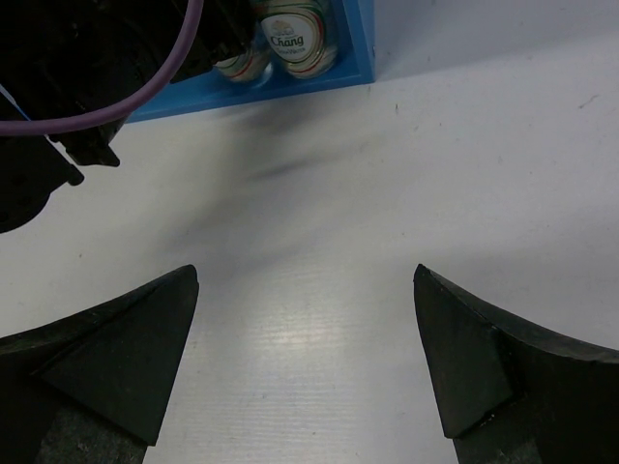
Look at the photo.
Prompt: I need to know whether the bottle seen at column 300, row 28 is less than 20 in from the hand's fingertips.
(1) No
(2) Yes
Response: (2)

